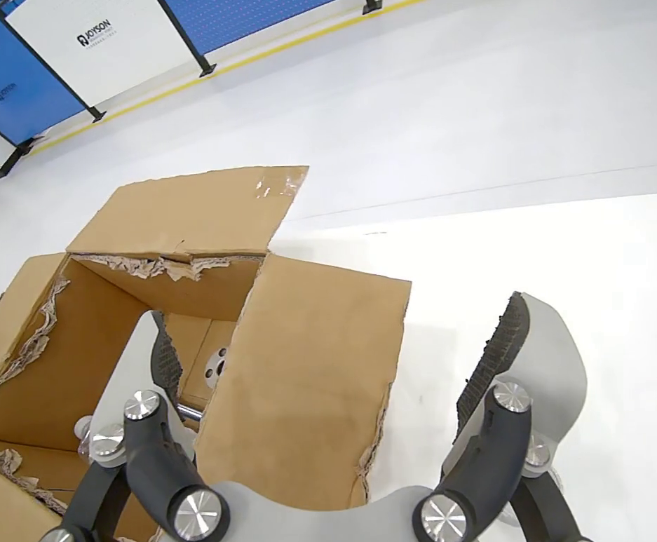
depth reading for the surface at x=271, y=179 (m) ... 0.3
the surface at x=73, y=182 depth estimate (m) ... 2.7
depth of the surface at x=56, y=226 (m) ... 2.4
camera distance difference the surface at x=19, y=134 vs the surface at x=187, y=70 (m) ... 0.7
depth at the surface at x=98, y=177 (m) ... 2.6
